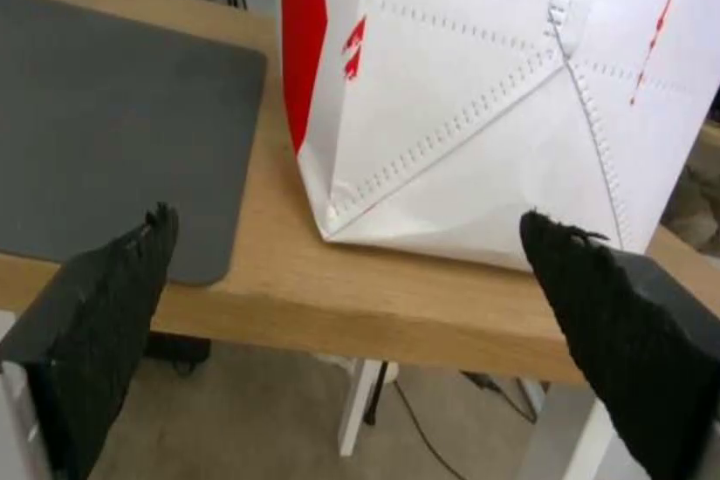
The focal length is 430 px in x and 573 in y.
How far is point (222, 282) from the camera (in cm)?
19.1
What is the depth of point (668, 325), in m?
0.080
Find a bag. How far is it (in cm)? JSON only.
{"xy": [510, 84], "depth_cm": 20.1}
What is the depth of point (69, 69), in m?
0.339
